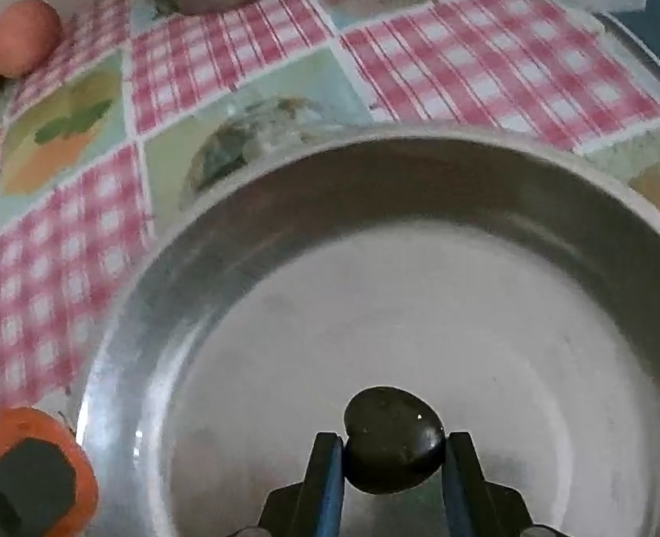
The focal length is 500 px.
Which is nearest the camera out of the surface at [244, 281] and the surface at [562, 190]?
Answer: The surface at [562, 190].
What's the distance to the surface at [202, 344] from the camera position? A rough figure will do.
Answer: About 19 centimeters.
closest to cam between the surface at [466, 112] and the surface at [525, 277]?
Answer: The surface at [525, 277].
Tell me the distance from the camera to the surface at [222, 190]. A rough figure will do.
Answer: About 18 centimeters.
